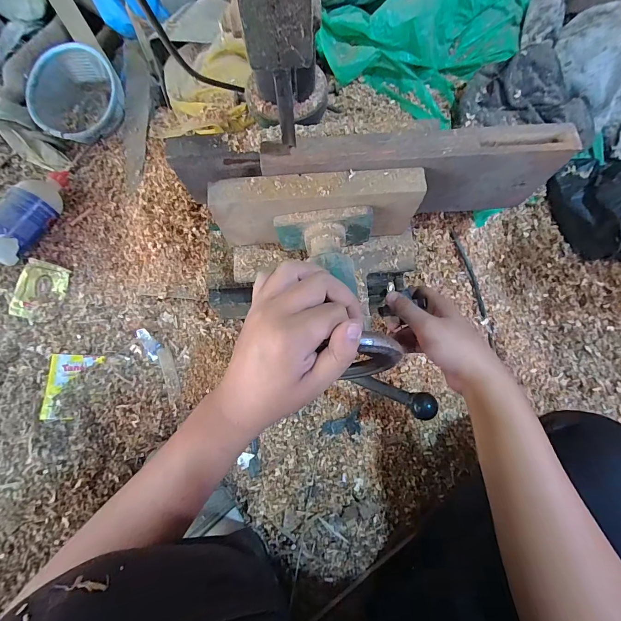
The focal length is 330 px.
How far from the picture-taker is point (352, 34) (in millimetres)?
470

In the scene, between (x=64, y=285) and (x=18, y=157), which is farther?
(x=18, y=157)

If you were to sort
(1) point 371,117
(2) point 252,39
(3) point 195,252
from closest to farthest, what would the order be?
(2) point 252,39
(1) point 371,117
(3) point 195,252

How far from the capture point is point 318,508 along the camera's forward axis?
1.552ft

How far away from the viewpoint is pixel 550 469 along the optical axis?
0.291 m

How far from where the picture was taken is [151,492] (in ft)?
0.847

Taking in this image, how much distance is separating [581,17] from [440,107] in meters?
0.267

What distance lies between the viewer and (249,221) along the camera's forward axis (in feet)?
1.159

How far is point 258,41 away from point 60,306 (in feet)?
1.902

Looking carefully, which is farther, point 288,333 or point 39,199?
point 39,199

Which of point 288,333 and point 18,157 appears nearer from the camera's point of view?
point 288,333

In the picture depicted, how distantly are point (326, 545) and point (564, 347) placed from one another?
48.4cm

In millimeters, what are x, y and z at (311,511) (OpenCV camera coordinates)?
(1, 285, 471)

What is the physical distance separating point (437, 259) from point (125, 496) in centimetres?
46.8

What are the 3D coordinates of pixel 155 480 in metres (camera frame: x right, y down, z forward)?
(-0.121, 0.134, 0.260)

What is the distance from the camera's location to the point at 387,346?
0.262 metres

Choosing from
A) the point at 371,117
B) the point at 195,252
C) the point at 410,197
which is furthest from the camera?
the point at 195,252

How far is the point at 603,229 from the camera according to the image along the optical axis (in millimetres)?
522

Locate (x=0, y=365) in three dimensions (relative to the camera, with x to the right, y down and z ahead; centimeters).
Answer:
(-52.2, 9.2, 56.0)

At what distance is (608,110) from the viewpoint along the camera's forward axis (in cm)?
56.0

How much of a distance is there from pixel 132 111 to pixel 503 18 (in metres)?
0.689

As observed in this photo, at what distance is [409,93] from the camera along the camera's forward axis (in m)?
0.506

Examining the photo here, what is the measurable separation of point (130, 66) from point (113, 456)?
74.3 centimetres
